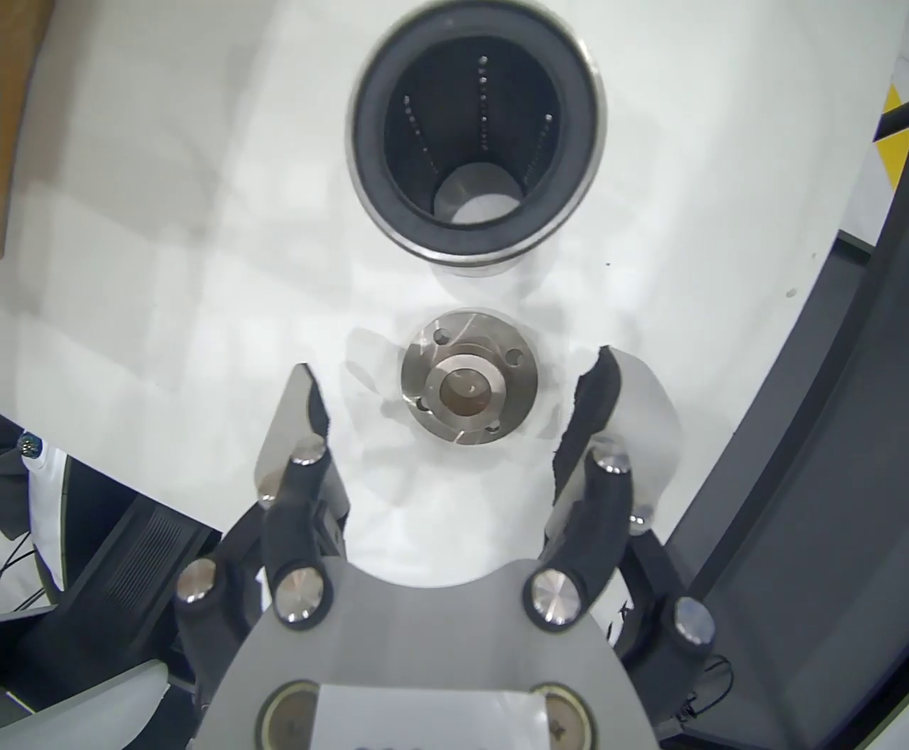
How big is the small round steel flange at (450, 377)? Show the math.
Physical size: about 5.5 cm
Edges: (401, 377), (537, 377)
Size in pixels = 537 - 401 = 136 px
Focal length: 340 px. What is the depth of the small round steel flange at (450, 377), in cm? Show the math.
Distance from the camera = focal length * physical size / size in pixels = 340 * 5.5 / 136 = 13.8 cm
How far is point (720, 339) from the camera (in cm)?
13.0
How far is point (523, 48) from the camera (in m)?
0.065
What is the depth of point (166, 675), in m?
0.503
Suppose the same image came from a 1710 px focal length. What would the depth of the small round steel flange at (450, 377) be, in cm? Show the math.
Distance from the camera = focal length * physical size / size in pixels = 1710 * 5.5 / 136 = 69.2 cm
